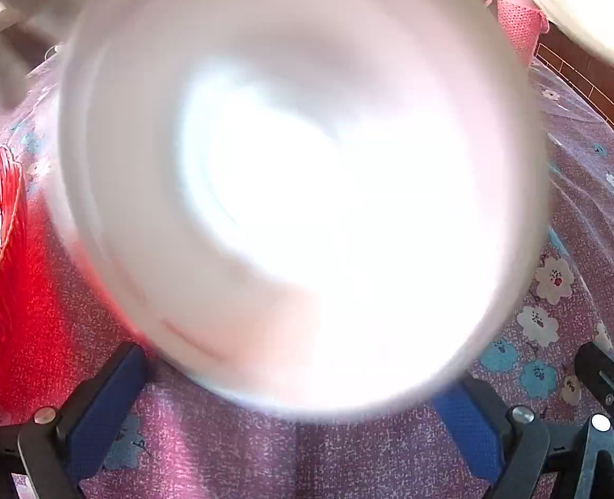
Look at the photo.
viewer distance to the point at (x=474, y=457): 6.7 cm
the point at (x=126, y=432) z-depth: 8.6 cm
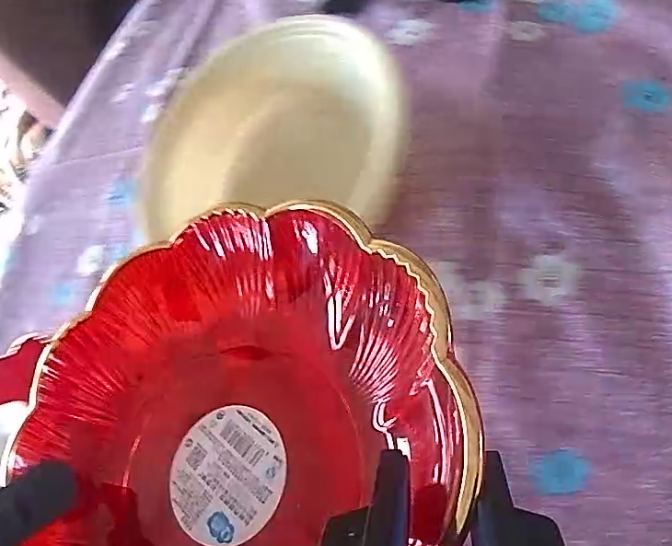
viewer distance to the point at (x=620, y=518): 16.2 cm
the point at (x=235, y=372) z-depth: 17.1 cm
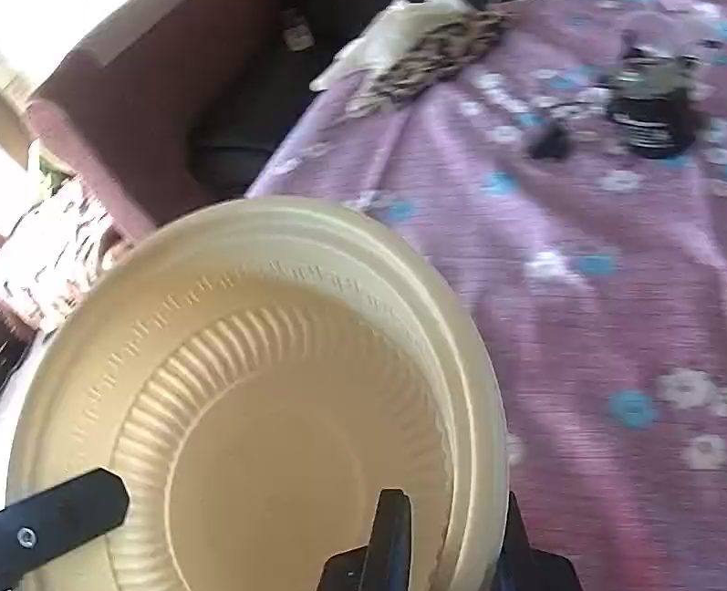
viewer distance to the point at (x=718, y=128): 33.0 cm
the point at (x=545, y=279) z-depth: 32.2 cm
